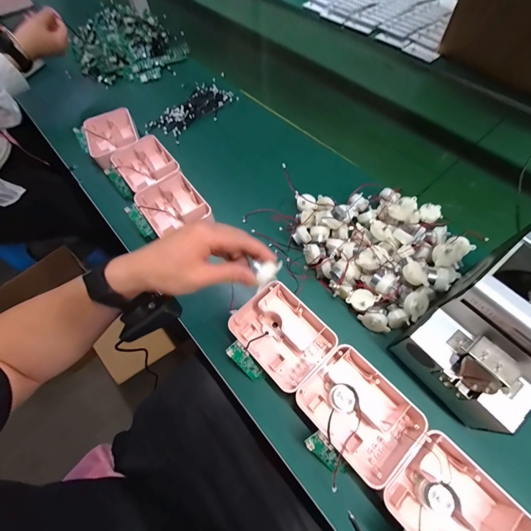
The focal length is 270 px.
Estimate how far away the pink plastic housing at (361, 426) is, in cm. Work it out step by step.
Edges: (312, 372), (402, 459)
True span ~ 15.4 cm
Span in the image = sqrt((402 - 312)**2 + (459 - 372)**2) = 125 px
Distance from the camera = focal length * true span / span in the image = 270 * 15.4 / 125 = 33.3 cm
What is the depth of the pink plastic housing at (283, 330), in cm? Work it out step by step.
Edges: (248, 301), (316, 368)
True span ~ 13.4 cm
Span in the image = sqrt((316 - 248)**2 + (368 - 301)**2) = 95 px
Distance from the camera = focal length * true span / span in the image = 270 * 13.4 / 95 = 38.1 cm
